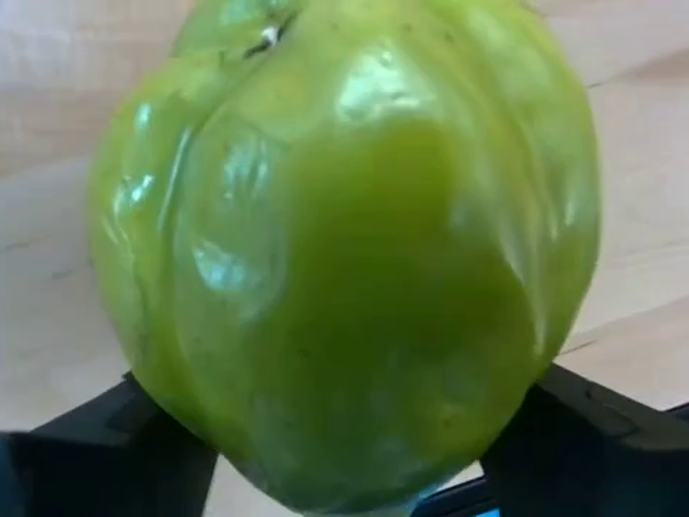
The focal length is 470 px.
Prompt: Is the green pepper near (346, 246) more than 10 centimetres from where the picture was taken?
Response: no

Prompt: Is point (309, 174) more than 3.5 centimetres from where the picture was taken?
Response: yes

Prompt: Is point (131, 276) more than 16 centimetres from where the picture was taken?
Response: no

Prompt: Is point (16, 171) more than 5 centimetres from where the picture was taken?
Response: yes

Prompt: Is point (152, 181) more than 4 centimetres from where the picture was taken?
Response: yes

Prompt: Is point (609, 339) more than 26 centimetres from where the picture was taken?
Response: no

